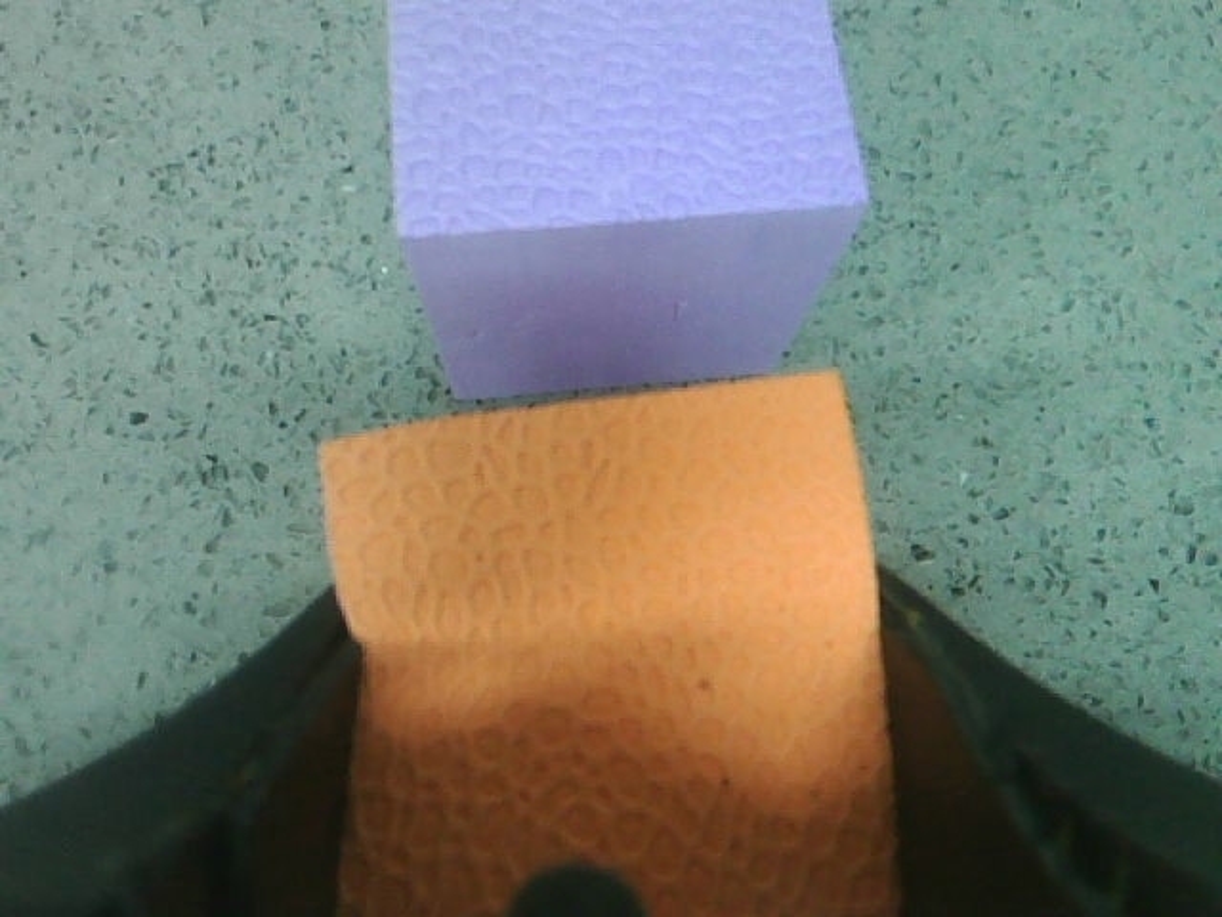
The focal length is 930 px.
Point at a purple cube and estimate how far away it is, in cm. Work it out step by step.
Pixel: (631, 176)
Edges: (397, 200), (866, 183)
Span in the image = √((866 - 397)² + (200 - 183)²) = 469 px
True span ≈ 6.0 cm
Depth = focal length · true span / span in the image = 930 · 6.0 / 469 = 11.9 cm
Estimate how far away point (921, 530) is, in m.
0.167
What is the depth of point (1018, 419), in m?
0.174
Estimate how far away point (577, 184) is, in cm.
11.9
